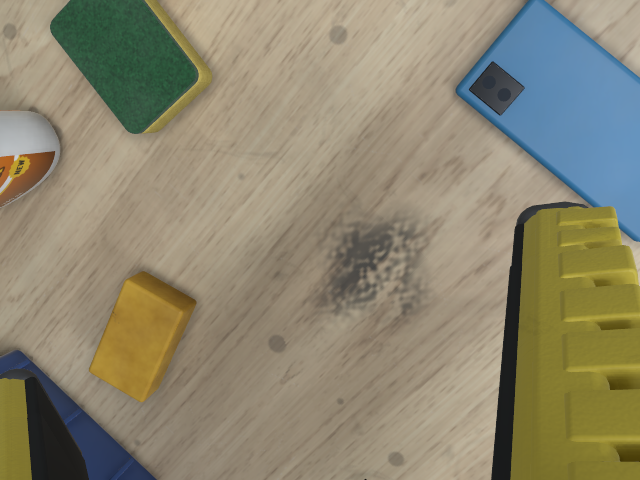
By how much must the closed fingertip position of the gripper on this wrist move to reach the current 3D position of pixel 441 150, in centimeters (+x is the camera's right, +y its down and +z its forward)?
(8.7, -8.2, 26.4)

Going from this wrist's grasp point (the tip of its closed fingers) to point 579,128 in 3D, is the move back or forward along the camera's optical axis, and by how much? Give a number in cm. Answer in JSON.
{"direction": "forward", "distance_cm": 23.4}

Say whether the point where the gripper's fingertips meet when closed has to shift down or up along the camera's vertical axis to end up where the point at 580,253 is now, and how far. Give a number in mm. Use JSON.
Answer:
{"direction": "up", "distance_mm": 21}

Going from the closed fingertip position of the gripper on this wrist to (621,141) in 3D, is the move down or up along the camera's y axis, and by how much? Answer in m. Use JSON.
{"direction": "up", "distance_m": 0.082}

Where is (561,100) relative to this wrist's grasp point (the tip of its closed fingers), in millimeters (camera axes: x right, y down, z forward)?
(153, -107, 233)

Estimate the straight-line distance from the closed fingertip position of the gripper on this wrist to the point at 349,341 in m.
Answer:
0.311

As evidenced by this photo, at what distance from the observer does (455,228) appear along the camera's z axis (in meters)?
0.410

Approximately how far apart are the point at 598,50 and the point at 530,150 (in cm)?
6.8

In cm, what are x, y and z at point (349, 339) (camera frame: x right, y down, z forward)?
(2.1, 7.2, 44.3)

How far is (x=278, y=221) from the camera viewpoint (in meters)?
0.437

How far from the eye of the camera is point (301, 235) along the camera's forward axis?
43.5cm

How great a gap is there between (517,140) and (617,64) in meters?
0.070

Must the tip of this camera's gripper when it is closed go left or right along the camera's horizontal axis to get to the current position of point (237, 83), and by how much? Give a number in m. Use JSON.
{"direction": "left", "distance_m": 0.050}

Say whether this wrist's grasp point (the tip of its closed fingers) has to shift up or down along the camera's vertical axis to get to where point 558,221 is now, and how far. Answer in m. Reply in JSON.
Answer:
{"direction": "up", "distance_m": 0.027}

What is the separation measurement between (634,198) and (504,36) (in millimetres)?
126

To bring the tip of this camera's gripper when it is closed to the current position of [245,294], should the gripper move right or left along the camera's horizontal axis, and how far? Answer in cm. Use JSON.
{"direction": "left", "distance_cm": 4.8}

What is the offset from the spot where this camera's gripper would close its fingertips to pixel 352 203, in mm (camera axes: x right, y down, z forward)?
(29, -48, 284)

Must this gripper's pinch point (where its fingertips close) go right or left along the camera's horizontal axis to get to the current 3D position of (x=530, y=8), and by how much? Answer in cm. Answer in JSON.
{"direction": "right", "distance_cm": 13.2}

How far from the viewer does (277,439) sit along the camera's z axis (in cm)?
47.3

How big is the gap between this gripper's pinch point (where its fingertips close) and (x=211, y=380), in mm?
356
